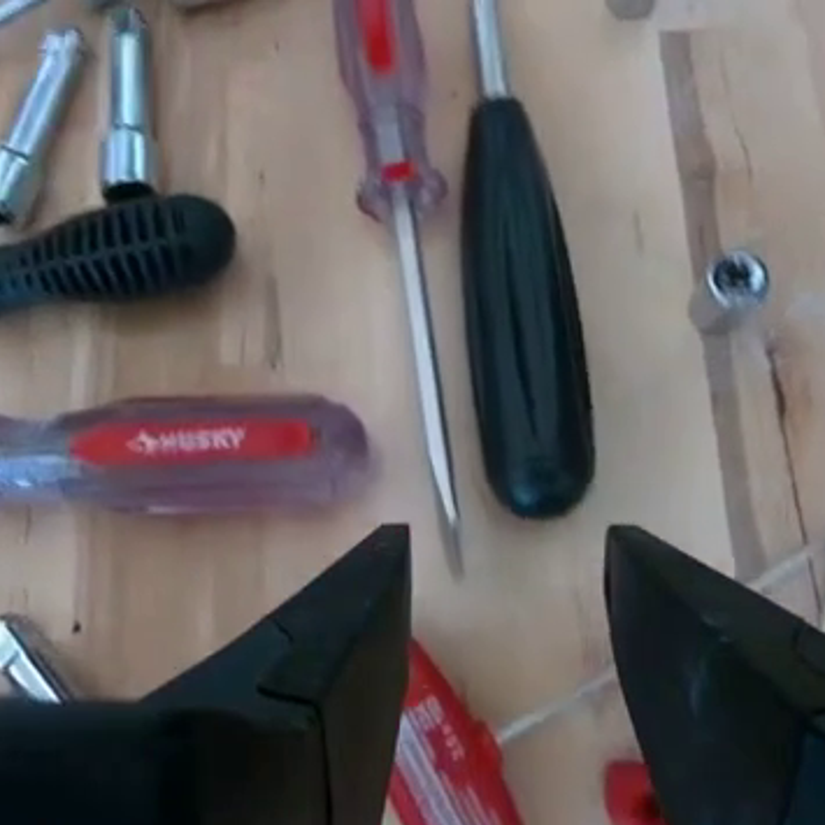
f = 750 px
### If the robot visits the black handle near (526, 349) first and then the red-handled screwdriver near (145, 454), which way does it travel between them, right or left?
Left.

### Zoomed in at the bottom of this image and scrolling up, which of the red-handled screwdriver near (145, 454) or the black-handled screwdriver near (145, 247) comes into view first?
The red-handled screwdriver.

### If the photo were flipped upside down, which of the black-handled screwdriver near (145, 247) or the red-handled screwdriver near (145, 454) would end up nearer the top edge?
The red-handled screwdriver.

### Answer true or false: the red-handled screwdriver near (145, 454) is to the left of the black handle.
True.

